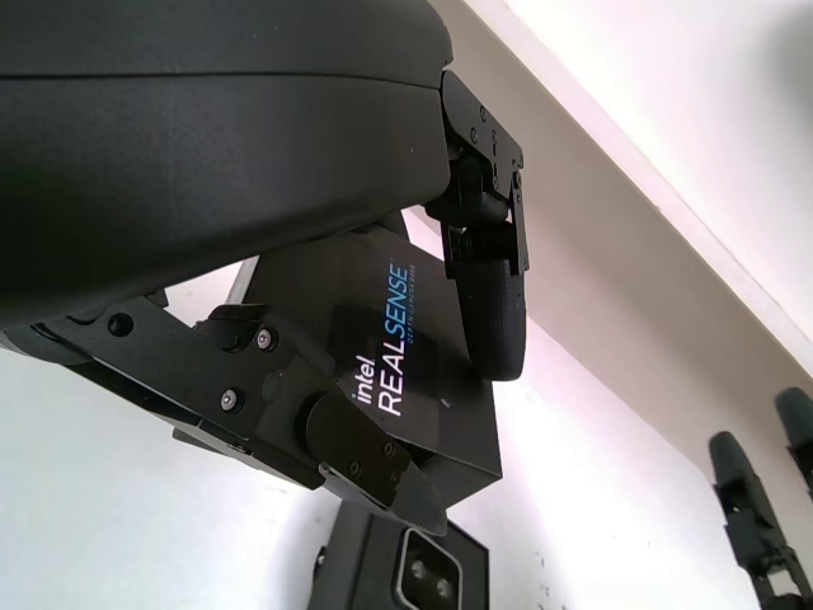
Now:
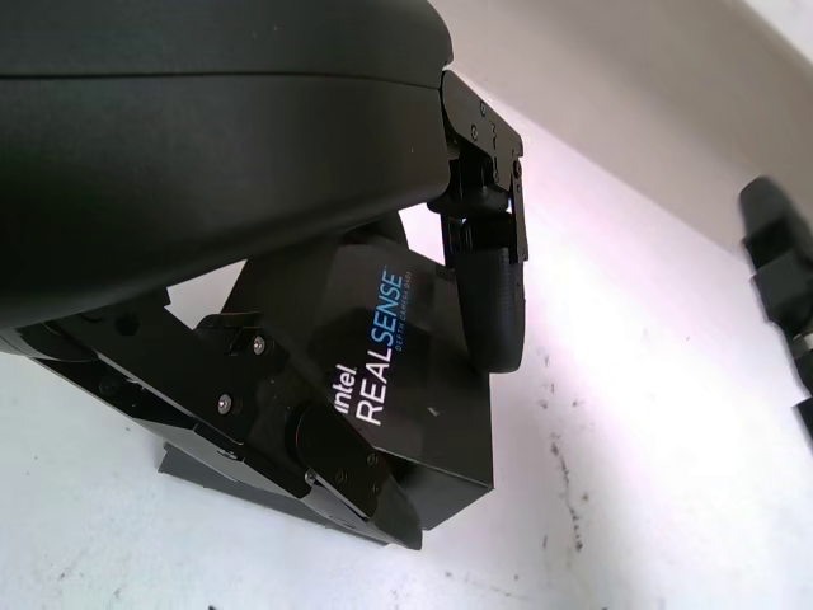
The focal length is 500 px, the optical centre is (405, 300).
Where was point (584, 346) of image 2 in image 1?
[567, 540]
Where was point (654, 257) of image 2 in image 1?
[621, 457]
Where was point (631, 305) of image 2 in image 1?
[603, 502]
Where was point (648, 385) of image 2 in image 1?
[616, 579]
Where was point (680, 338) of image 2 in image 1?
[640, 534]
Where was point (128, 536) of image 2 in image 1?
out of view
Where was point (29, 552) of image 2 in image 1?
out of view
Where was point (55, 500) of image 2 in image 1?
out of view
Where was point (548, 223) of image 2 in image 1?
[541, 426]
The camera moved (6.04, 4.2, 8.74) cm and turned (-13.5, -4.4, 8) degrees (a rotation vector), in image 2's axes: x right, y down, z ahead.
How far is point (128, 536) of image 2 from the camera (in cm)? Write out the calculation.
In image 1: out of view, so can't triangulate
Depth by eye ≈ 14.6 cm
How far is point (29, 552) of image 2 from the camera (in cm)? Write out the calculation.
In image 1: out of view, so can't triangulate
Depth by eye ≈ 13.4 cm
